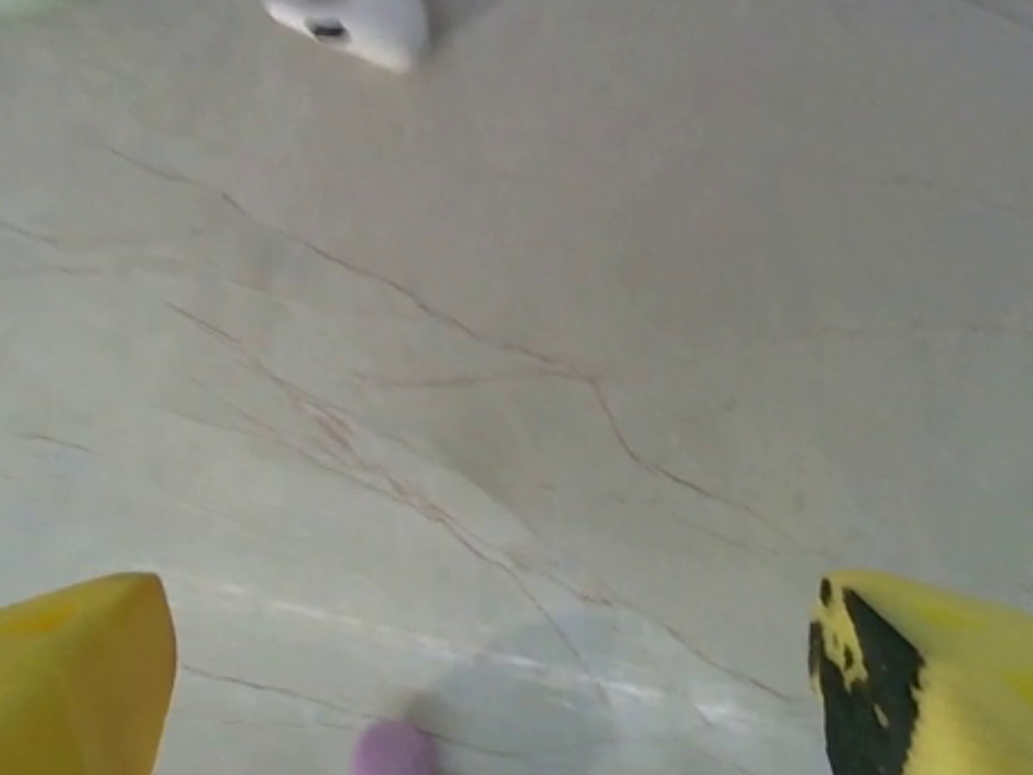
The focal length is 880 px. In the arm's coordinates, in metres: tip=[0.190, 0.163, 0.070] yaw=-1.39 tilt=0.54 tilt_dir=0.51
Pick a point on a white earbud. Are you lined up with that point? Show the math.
White earbud: pixel (368, 16)
Going straight down, the gripper lands at: (556, 505)
Error right in the picture ≈ -0.028 m
Error up in the picture ≈ 0.084 m
Picture right, in the arm's axes = (cos(yaw), sin(yaw)) = (cos(-1.39), sin(-1.39)) = (0.180, -0.984)
Picture up, in the arm's axes = (-sin(yaw), cos(yaw)) = (0.984, 0.180)
Move = error right * picture right + error up * picture up = -0.028 * (0.180, -0.984) + 0.084 * (0.984, 0.180) = (0.078, 0.043) m
Goal = tip + move = (0.190, 0.163) + (0.078, 0.043) = (0.268, 0.206) m
Distance to move = sqrt(0.078^2 + 0.043^2) = 0.089 m
Lined up (within 0.02 m)? 0.089 >= 0.02, so no
